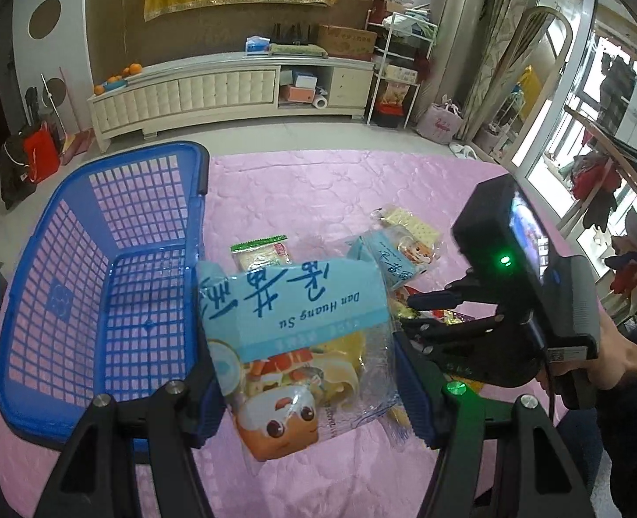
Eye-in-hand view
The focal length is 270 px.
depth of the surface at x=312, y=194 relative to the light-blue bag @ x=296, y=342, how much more 30.2 cm
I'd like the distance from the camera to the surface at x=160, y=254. 28.7 cm
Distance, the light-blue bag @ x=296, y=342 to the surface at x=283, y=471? 17.2 cm
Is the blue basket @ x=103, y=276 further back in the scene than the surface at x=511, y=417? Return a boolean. true
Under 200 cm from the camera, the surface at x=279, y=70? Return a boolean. true
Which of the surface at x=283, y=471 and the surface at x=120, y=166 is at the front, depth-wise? the surface at x=283, y=471
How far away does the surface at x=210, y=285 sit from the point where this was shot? 8.6 cm
